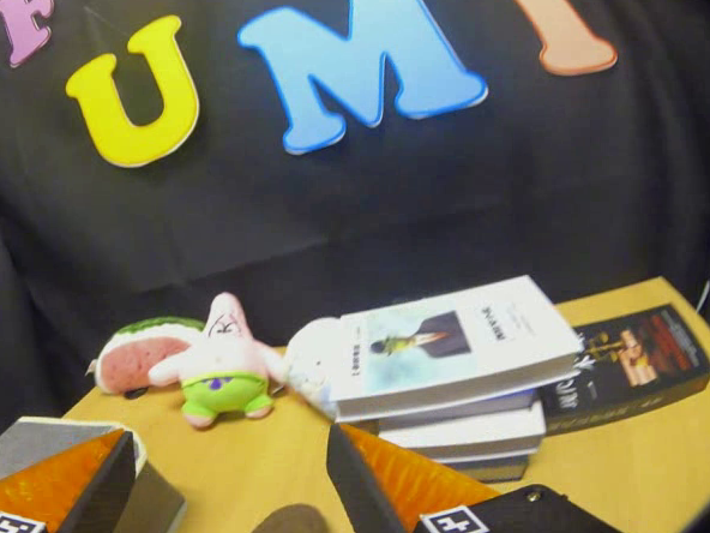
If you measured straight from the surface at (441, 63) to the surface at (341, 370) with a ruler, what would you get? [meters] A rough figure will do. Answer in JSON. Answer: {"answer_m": 0.55}
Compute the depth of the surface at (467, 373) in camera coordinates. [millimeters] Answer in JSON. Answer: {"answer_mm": 344}
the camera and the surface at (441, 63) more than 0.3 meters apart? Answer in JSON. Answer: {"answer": true}
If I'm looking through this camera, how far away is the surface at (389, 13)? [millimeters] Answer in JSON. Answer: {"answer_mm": 530}
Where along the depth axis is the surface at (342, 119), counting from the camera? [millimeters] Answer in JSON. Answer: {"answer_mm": 613}
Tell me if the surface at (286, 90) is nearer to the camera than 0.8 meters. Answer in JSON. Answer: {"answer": true}
